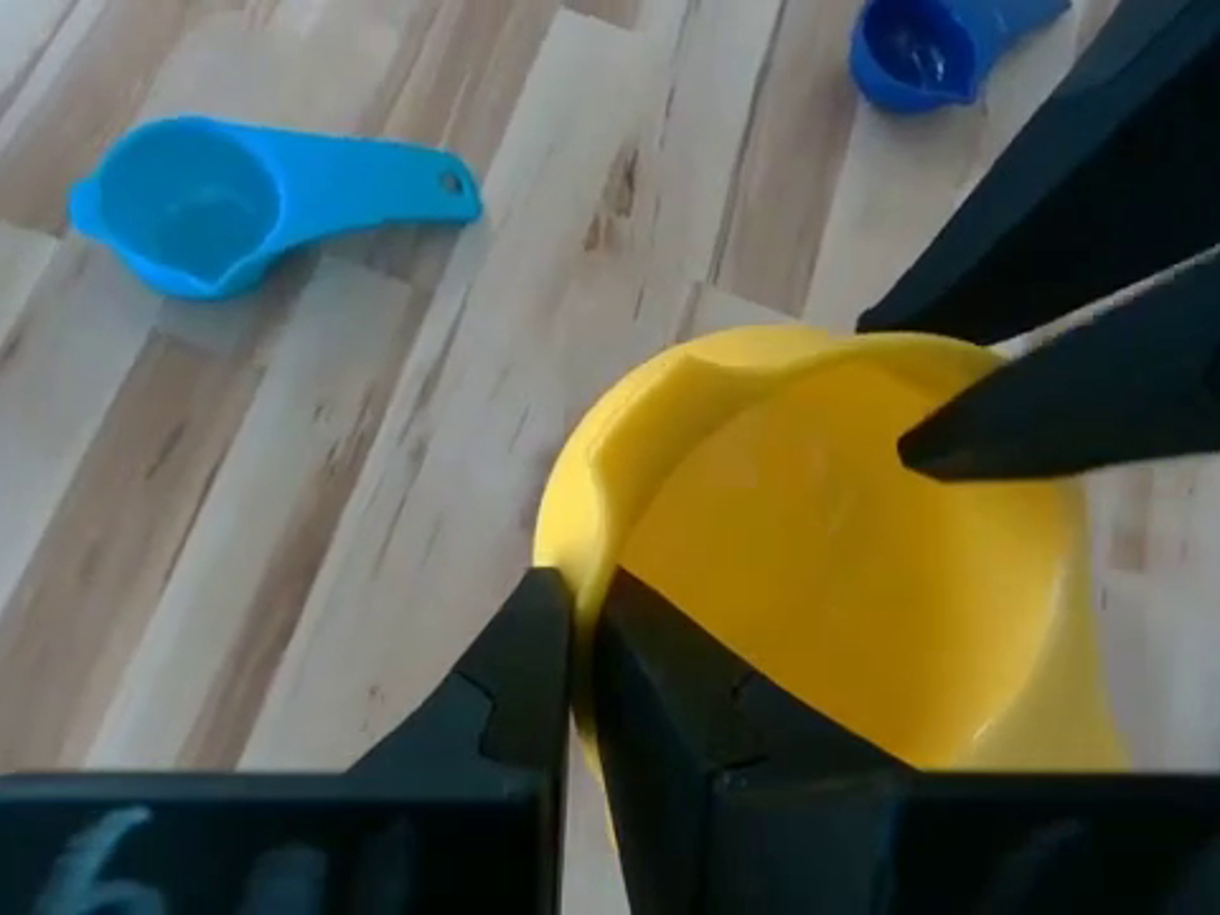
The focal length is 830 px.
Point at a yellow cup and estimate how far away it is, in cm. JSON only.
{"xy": [890, 585], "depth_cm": 13.1}
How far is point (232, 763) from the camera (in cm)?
25.3
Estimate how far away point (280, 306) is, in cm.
29.6
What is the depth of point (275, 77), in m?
0.322
